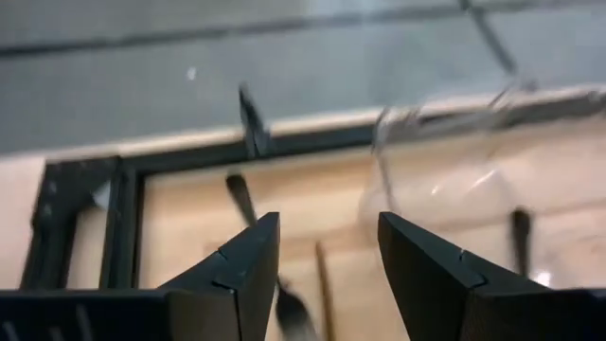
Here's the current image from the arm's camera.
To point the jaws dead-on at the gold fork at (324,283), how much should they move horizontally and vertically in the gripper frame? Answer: 5 mm right, 110 mm down.
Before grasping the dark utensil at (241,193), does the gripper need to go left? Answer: Yes.
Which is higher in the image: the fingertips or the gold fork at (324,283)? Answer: The fingertips.
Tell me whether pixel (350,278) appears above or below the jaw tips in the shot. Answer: Below.
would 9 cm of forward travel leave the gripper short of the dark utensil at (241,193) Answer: Yes.
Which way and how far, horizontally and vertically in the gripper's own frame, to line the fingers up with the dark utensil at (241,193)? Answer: 67 mm left, 56 mm down.
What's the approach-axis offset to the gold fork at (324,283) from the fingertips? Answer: Approx. 102 mm.
